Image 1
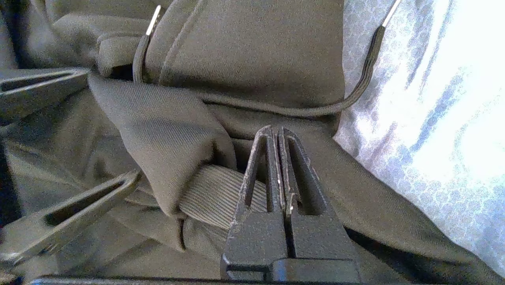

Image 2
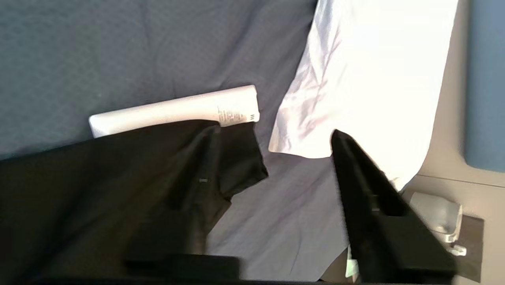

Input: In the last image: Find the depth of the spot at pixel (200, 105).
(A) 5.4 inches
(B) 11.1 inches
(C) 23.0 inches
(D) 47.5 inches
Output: B
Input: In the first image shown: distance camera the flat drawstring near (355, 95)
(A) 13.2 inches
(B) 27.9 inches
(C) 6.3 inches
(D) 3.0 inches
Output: C
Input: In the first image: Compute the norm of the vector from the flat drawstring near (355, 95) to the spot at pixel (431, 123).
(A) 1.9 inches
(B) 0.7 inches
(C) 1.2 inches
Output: A
